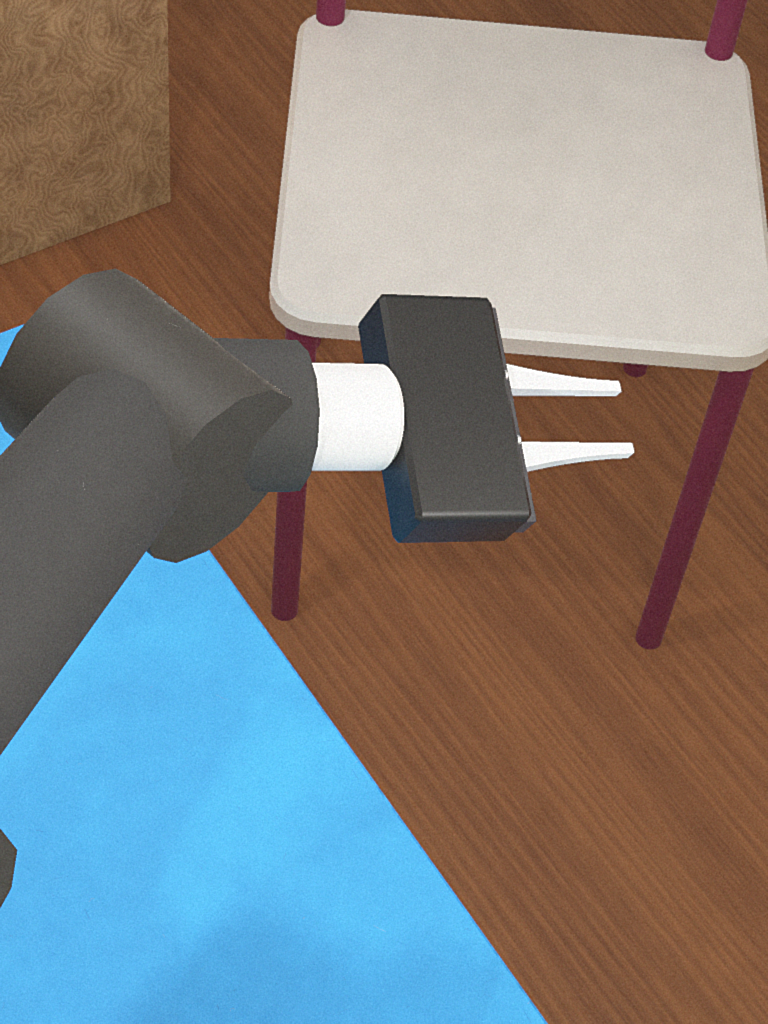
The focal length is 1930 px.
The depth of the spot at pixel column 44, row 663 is 27.2 inches.
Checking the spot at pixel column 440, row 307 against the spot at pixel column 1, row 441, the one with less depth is the spot at pixel column 440, row 307.
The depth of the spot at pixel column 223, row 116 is 96.8 inches.
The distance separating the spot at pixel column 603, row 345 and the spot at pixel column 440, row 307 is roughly 28.8 inches.
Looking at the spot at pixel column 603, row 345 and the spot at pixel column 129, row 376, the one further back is the spot at pixel column 603, row 345.
